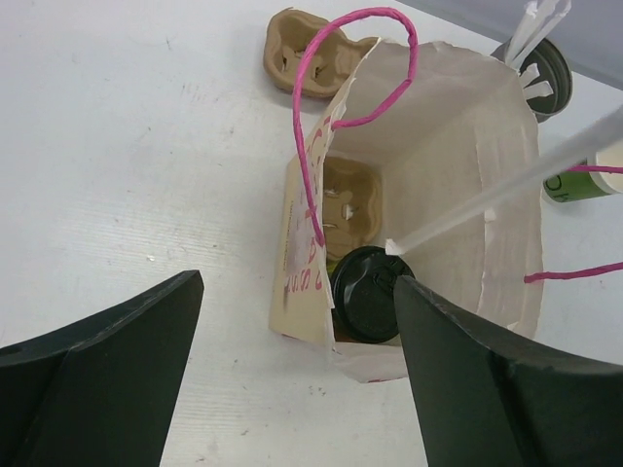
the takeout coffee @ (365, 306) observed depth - 347 millimeters.
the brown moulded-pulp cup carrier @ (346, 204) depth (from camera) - 507 millimeters.
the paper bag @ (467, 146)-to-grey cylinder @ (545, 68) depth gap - 142 millimeters.
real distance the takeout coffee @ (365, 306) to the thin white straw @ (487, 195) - 140 millimeters.
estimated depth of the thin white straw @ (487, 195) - 303 millimeters.
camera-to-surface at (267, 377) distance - 445 millimeters.
